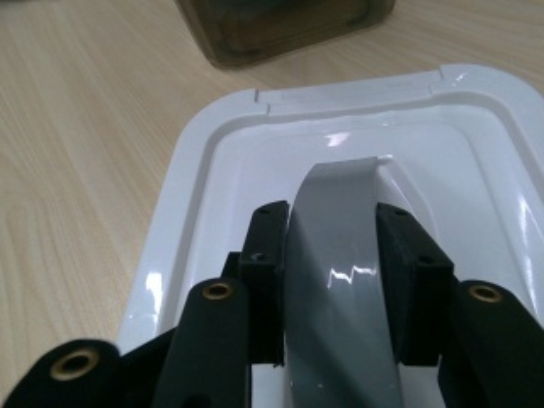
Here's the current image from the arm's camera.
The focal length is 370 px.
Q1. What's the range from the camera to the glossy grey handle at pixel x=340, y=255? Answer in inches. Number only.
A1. 3.0

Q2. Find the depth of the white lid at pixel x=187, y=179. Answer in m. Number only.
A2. 0.166

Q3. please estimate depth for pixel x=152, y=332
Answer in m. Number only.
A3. 0.118

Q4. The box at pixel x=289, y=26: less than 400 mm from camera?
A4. yes

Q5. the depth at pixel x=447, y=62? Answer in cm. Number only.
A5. 19.4

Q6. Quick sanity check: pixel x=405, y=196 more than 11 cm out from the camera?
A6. yes

